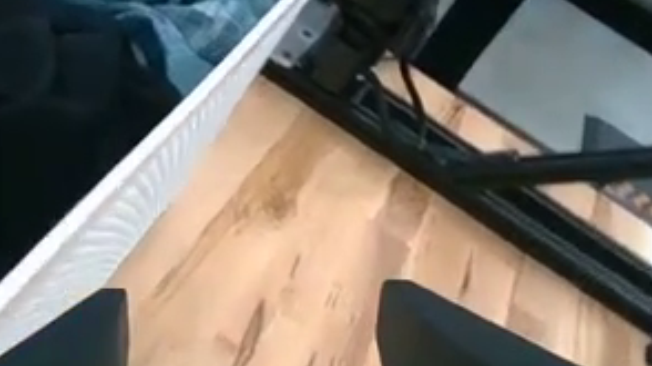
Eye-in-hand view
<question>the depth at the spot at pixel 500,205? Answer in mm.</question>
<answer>I'd estimate 666 mm.</answer>
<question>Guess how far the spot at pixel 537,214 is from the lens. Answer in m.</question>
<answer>0.684 m.</answer>
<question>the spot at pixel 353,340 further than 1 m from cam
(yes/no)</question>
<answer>No</answer>
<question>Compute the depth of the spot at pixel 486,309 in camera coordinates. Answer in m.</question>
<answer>Depth: 0.584 m.</answer>
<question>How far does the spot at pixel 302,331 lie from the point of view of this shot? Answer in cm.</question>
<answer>46.9 cm.</answer>
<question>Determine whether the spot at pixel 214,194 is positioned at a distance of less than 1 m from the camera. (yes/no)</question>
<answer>Yes</answer>
